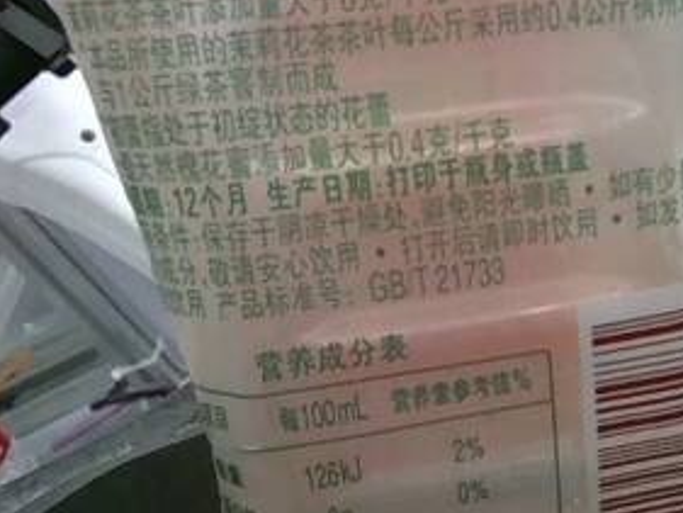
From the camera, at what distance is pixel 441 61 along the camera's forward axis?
84 millimetres

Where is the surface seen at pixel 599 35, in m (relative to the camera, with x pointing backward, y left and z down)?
(-0.084, -0.021, -0.018)

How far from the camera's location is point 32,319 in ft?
3.69

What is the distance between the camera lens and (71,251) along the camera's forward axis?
0.83 m

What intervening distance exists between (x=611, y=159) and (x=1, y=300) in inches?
46.96

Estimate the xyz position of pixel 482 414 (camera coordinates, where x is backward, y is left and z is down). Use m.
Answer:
(-0.090, -0.012, 0.014)

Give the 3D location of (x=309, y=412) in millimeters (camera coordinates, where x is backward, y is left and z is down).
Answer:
(-90, 2, 13)

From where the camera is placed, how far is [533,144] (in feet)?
0.28

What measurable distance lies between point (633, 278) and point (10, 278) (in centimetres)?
122.5

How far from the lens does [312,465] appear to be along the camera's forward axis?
0.298ft

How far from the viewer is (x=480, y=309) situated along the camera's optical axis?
89 mm

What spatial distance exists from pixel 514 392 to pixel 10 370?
1025mm

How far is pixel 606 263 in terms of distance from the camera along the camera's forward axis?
0.289ft

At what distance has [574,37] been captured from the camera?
0.08 meters

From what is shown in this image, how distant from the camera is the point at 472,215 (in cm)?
8.7
